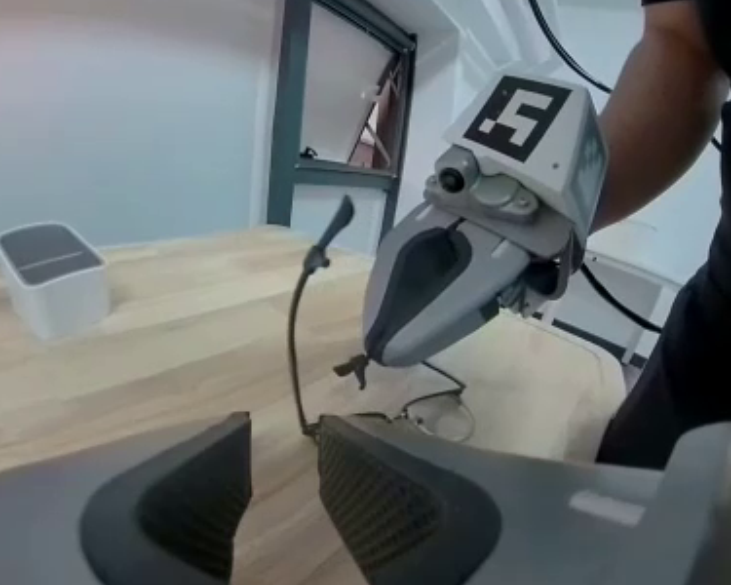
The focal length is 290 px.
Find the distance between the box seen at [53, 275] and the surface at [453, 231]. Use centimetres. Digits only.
36.0
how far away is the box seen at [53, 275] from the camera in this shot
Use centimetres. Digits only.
18.3
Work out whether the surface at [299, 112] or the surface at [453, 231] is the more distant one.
surface at [299, 112]
